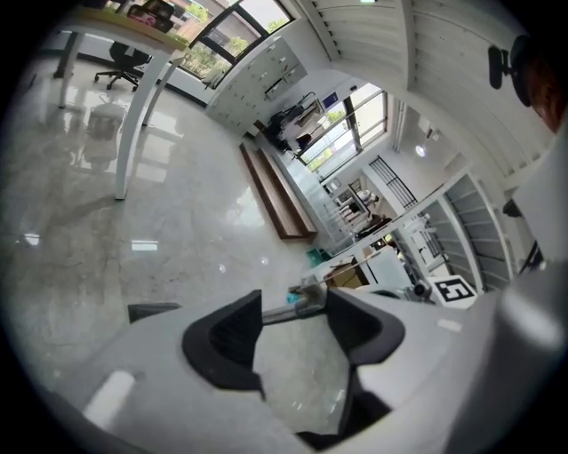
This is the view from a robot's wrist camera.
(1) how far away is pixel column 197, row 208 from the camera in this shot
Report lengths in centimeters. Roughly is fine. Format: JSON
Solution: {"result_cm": 81}
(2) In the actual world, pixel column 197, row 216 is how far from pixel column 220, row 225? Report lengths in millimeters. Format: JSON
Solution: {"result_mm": 163}
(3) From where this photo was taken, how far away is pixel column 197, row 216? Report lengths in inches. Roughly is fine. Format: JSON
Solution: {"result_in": 31}
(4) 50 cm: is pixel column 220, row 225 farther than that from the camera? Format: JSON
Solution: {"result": true}
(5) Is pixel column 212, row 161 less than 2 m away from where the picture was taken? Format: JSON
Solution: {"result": true}
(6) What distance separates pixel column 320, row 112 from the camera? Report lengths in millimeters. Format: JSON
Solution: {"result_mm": 2546}
